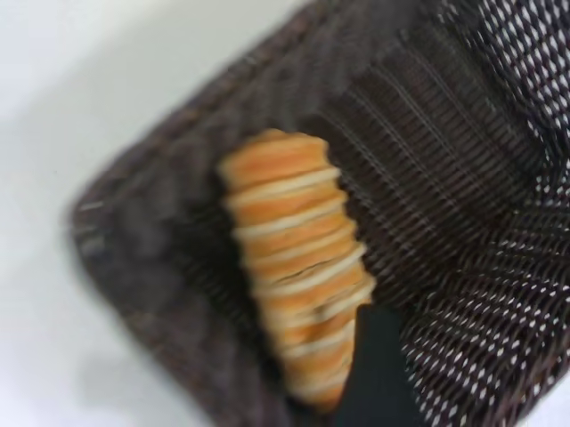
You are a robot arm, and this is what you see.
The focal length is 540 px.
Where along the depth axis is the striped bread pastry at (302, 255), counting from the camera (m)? 0.271 m
